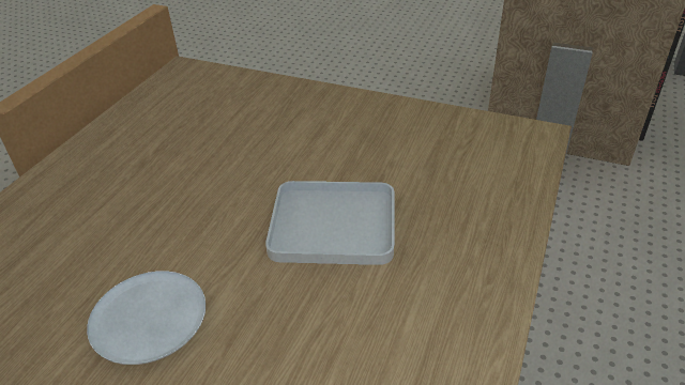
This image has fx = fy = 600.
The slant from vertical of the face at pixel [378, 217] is 90°.
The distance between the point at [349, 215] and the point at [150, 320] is 40.1 centimeters.
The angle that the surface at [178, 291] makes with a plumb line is 90°.
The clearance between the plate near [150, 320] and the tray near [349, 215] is 13.1 centimeters.
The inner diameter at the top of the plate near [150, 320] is 18.3 centimeters.
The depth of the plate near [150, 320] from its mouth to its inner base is 1.0 centimeters.
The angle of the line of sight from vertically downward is 50°.
